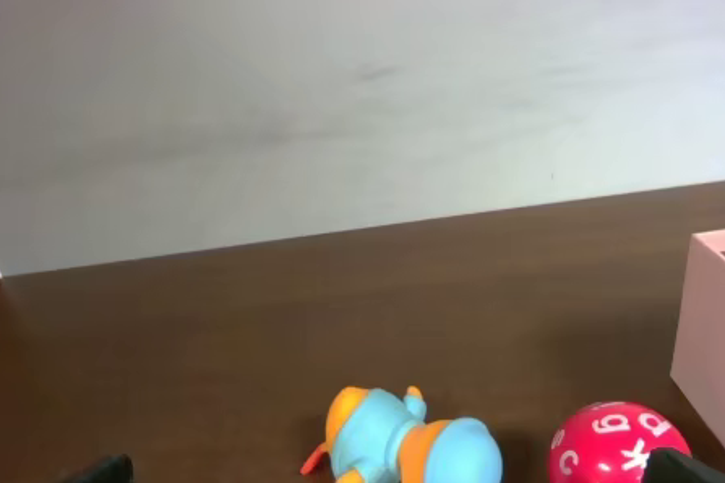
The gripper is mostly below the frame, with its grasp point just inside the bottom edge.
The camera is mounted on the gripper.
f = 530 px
The distance separating the red ball located at (x=605, y=440) from the fingertips is 175 mm.
Aligning the TCP with the blue-and-orange duck toy located at (x=438, y=456) requires a shift to the right.
